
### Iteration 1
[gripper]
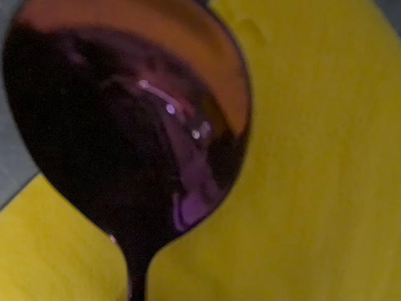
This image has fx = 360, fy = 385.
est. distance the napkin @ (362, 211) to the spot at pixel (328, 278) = 1.7 cm
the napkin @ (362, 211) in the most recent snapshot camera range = 8.4 cm
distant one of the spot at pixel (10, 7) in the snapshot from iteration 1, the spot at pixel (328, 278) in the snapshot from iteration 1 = the spot at pixel (328, 278) in the snapshot from iteration 1

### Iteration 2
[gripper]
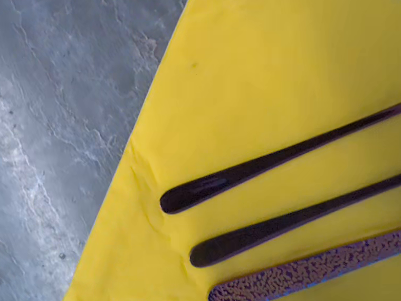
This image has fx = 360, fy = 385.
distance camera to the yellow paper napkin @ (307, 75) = 19.0 cm
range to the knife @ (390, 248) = 19.1 cm
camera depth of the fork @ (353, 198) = 19.1 cm
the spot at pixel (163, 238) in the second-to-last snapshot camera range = 7.9 cm
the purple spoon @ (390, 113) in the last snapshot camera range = 19.3 cm
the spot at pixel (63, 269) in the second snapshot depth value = 18.0 cm
